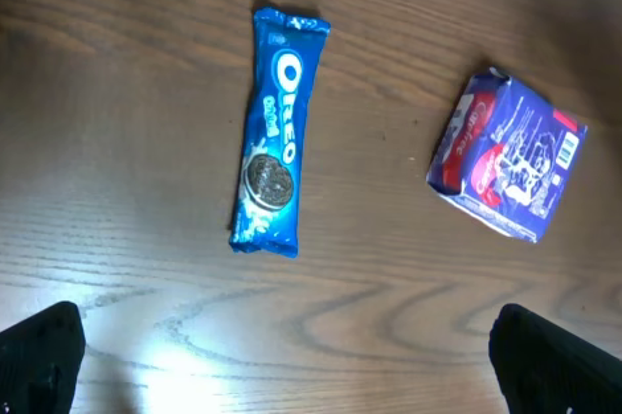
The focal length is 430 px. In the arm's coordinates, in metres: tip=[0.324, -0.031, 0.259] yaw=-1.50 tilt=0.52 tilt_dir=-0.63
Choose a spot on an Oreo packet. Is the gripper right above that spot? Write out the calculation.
Oreo packet: pixel (290, 36)
Going straight down, the gripper lands at: (167, 195)
Gap right in the image ≈ 0.093 m
Gap up in the image ≈ 0.128 m
Image right, in the arm's axes = (cos(yaw), sin(yaw)) = (cos(-1.50), sin(-1.50)) = (0.071, -0.997)
Image up, in the arm's axes = (-sin(yaw), cos(yaw)) = (0.997, 0.071)
Move = gap right · image right + gap up · image up = 0.093 · (0.071, -0.997) + 0.128 · (0.997, 0.071) = (0.134, -0.084) m
Goal = tip + move = (0.324, -0.031) + (0.134, -0.084) = (0.458, -0.115) m
Distance to move = √(0.134² + (-0.084)²) = 0.158 m
Lined up (within 0.02 m)? 0.158 ≥ 0.02, so no
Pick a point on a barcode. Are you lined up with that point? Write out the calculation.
Barcode: pixel (569, 142)
Going straight down, the gripper lands at: (167, 195)
Gap right in the image ≈ 0.369 m
Gap up in the image ≈ 0.047 m
Image right, in the arm's axes = (cos(yaw), sin(yaw)) = (cos(-1.50), sin(-1.50)) = (0.071, -0.997)
Image up, in the arm's axes = (-sin(yaw), cos(yaw)) = (0.997, 0.071)
Move = gap right · image right + gap up · image up = 0.369 · (0.071, -0.997) + 0.047 · (0.997, 0.071) = (0.073, -0.365) m
Goal = tip + move = (0.324, -0.031) + (0.073, -0.365) = (0.397, -0.396) m
Distance to move = √(0.073² + (-0.365)²) = 0.372 m
Lined up (within 0.02 m)? 0.372 ≥ 0.02, so no
